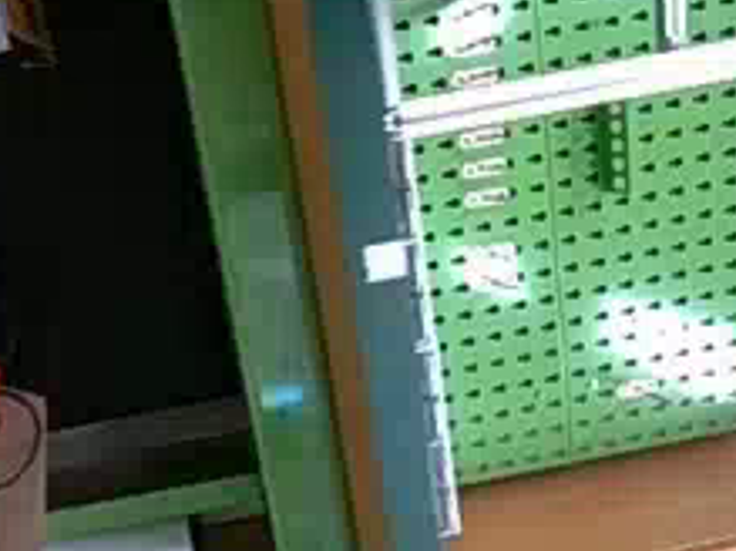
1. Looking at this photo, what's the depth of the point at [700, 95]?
1.379 meters
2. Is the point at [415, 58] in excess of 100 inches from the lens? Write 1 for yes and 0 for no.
0
